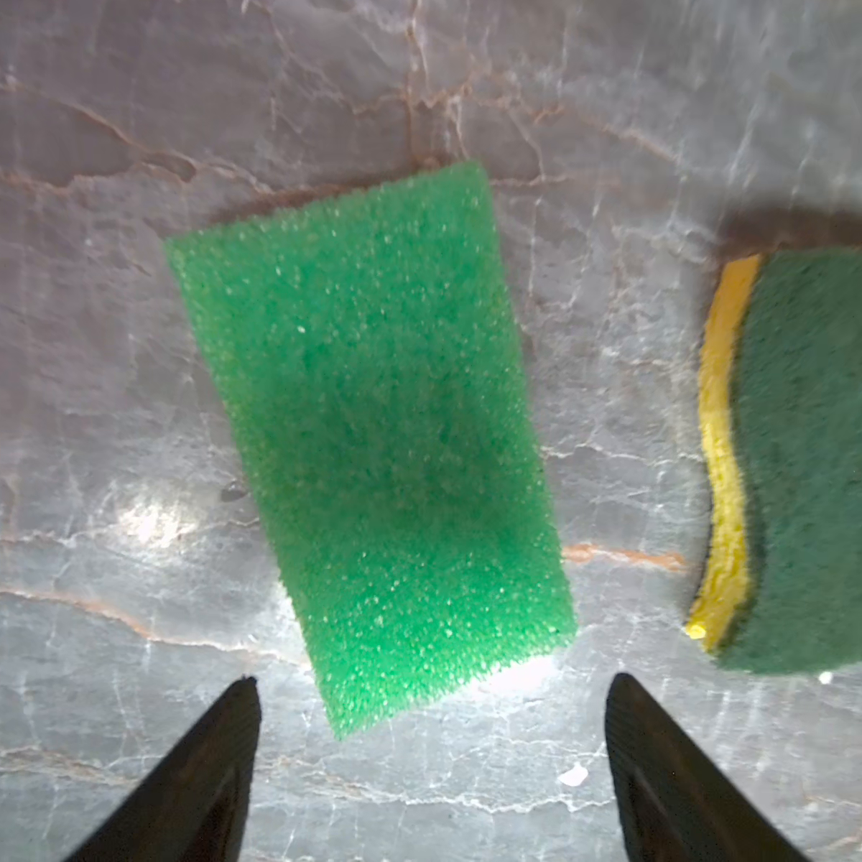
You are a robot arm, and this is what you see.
Distance from the end of the fingers to the dark green wavy sponge at (348, 300), please.
A. 78 mm
B. 122 mm
C. 191 mm
A
